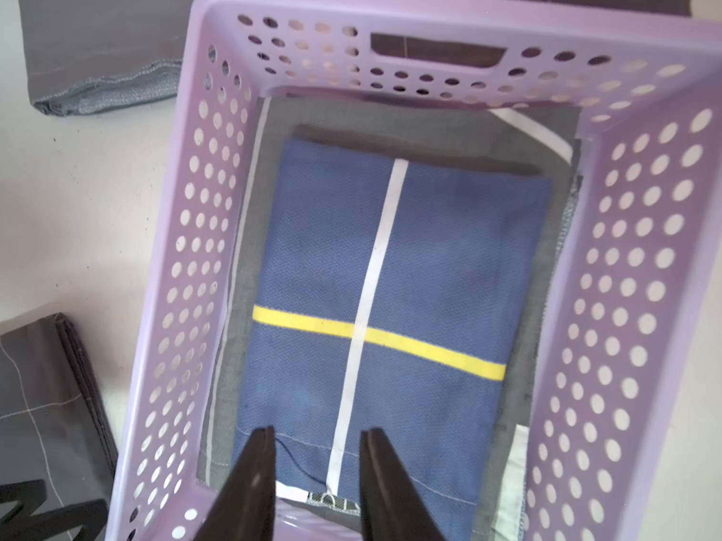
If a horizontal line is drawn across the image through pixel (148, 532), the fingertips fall above it.
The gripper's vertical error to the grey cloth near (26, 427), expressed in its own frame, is 6.3 inches down.
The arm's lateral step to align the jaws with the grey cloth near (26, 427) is 10.6 inches to the left.
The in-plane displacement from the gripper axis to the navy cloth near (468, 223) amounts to 3.0 inches to the right and 1.1 inches up.
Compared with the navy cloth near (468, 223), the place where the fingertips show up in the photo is lower.
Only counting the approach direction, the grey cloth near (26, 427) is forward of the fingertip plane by 5.1 inches.
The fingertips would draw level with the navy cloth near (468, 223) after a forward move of 4.1 inches.
